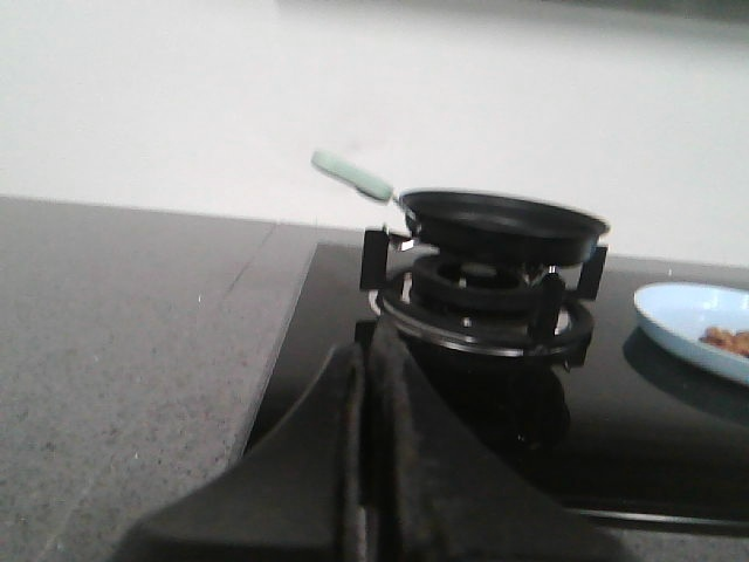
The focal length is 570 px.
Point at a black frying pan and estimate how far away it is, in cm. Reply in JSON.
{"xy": [529, 242], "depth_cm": 38.6}
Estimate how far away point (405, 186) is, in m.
0.729
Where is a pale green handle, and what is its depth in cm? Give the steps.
Position in the image: (376, 187)
Opposite edges: (312, 155), (392, 197)
Span in pixels = √((392 - 312)² + (197 - 155)²) = 90 px
True span ≈ 6.5 cm
Distance = focal length × true span / span in pixels = 570 × 6.5 / 90 = 41.2 cm
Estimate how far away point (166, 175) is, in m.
0.720
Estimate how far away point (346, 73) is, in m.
0.685
